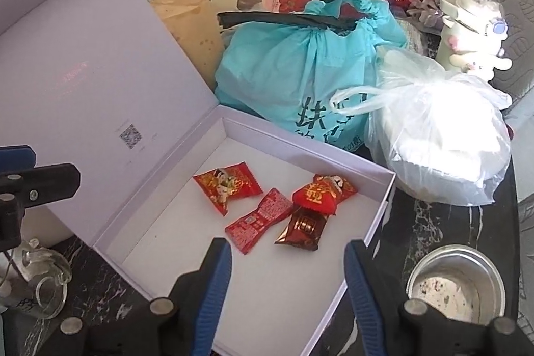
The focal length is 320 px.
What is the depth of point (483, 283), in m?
0.253
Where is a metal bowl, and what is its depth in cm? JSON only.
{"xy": [457, 288], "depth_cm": 27.7}
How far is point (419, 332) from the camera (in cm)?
6.2
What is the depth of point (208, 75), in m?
0.383
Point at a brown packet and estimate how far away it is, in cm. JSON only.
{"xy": [301, 228], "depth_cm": 32.7}
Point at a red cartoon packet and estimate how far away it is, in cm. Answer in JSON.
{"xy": [228, 187], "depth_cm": 34.5}
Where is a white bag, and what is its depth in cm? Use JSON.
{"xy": [442, 143], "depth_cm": 29.1}
